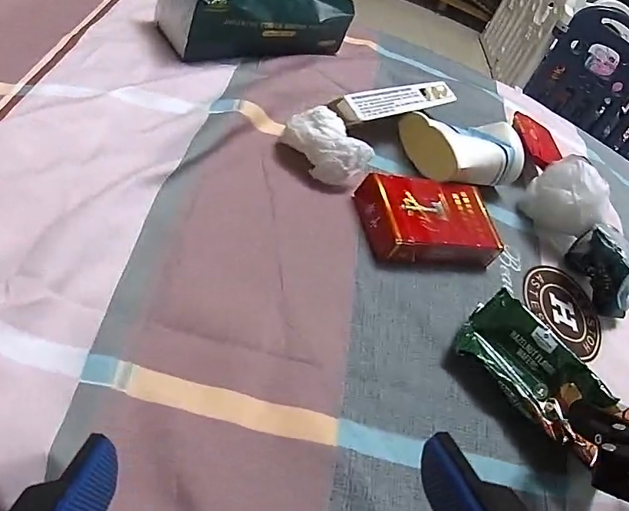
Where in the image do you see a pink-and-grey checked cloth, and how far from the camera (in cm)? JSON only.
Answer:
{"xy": [57, 208], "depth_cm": 23.4}

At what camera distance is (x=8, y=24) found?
33.9 centimetres

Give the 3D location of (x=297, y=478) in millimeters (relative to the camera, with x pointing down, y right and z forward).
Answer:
(97, -6, 190)

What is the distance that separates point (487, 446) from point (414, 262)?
120 mm

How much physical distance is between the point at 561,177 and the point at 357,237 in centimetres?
17.8

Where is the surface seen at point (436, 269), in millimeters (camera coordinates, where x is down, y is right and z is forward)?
(8, 77, 294)

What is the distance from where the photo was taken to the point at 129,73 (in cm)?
32.6

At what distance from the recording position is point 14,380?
0.170 m

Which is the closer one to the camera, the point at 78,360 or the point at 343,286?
the point at 78,360

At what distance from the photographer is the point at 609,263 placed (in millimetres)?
300

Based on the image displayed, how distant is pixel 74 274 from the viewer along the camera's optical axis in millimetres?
214

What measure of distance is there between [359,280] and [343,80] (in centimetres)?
20.5

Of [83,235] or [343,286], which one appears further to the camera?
[343,286]

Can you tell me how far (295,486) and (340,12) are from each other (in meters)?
0.380

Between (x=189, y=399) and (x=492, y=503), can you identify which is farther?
(x=189, y=399)

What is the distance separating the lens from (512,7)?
5.624ft

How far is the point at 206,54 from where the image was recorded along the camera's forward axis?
1.165 feet

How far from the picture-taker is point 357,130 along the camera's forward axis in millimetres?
359
